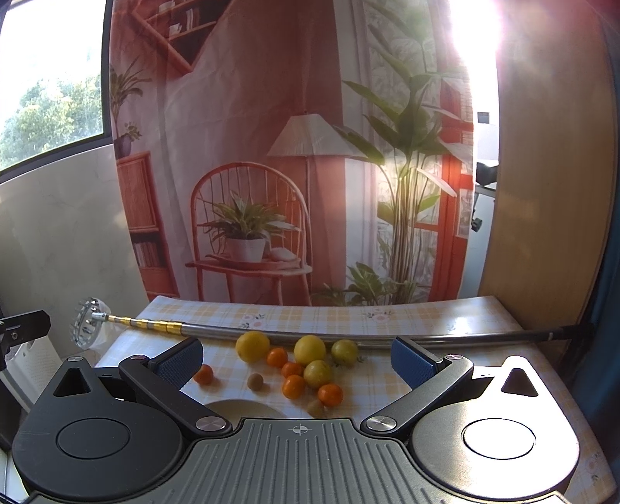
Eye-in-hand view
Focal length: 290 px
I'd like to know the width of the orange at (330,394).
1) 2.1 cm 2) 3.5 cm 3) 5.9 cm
2
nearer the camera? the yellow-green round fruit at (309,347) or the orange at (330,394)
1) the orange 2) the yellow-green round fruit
1
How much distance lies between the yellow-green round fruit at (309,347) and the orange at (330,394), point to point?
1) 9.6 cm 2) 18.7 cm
1
